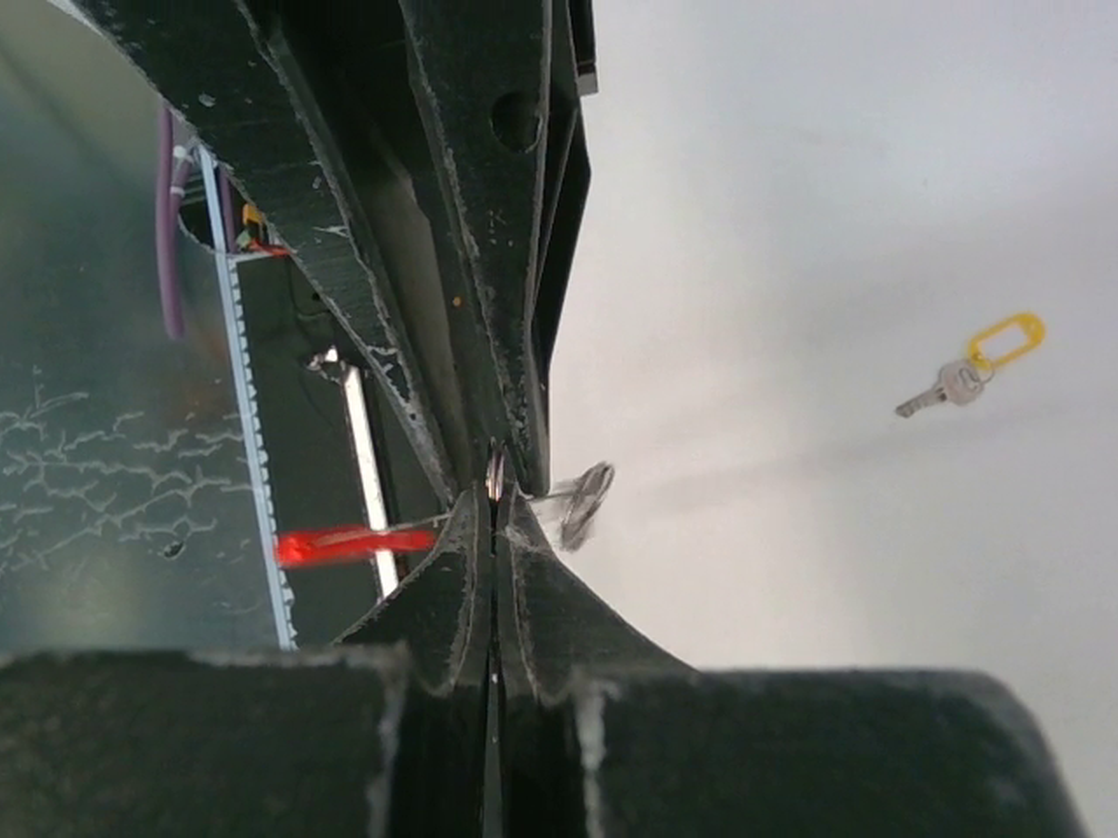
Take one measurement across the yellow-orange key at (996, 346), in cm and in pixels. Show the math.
True span ≈ 5.2 cm
Opposite edges: (969, 360), (1044, 323)
Span in pixels = √((1044 - 969)² + (360 - 323)²) = 84 px
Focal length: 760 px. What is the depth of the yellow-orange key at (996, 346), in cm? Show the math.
Distance from the camera = focal length × true span / span in pixels = 760 × 5.2 / 84 = 47.0 cm
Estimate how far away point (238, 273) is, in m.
0.49
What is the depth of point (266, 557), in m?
0.47
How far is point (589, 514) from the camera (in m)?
0.46
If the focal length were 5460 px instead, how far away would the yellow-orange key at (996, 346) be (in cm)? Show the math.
Distance from the camera = focal length × true span / span in pixels = 5460 × 5.2 / 84 = 338.0 cm
